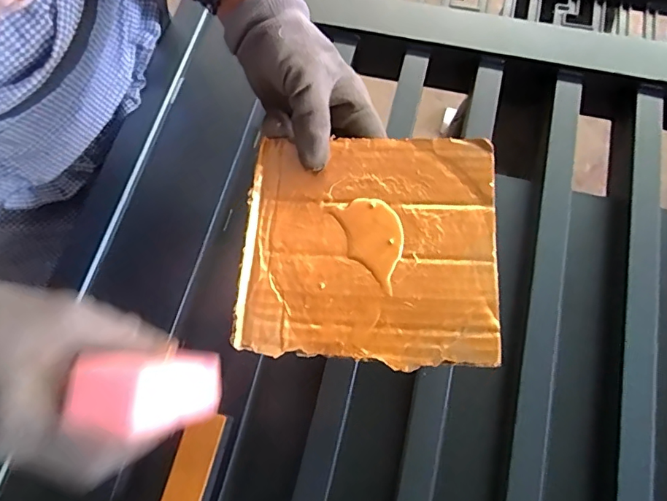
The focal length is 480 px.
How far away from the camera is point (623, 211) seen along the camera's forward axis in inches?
17.94

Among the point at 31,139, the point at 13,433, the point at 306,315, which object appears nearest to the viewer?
the point at 13,433

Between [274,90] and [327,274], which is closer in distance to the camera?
[327,274]

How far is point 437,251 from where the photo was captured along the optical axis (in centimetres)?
30.8

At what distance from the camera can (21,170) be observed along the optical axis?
43.0 centimetres

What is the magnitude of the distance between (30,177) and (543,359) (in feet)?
1.598

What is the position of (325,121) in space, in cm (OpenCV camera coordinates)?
(-0.6, -8.6, 32.3)

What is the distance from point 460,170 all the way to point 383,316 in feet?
0.366

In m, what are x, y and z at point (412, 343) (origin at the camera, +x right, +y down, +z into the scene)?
(0.048, 0.056, 0.290)

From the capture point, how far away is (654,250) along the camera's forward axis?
43.7 cm

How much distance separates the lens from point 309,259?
31.4cm

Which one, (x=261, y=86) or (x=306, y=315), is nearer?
(x=306, y=315)

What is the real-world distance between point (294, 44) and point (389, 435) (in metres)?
0.341

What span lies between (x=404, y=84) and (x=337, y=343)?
351mm

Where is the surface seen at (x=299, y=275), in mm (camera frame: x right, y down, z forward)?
(-22, 16, 311)

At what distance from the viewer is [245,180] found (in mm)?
492

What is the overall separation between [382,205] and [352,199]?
0.021 m

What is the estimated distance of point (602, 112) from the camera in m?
0.540

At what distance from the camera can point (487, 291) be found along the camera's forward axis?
11.65 inches

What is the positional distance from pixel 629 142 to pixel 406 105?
229 millimetres

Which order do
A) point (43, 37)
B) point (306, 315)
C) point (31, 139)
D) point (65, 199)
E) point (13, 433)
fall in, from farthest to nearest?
point (65, 199)
point (31, 139)
point (43, 37)
point (306, 315)
point (13, 433)

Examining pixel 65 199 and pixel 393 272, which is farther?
pixel 65 199

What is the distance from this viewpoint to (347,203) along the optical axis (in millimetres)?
325
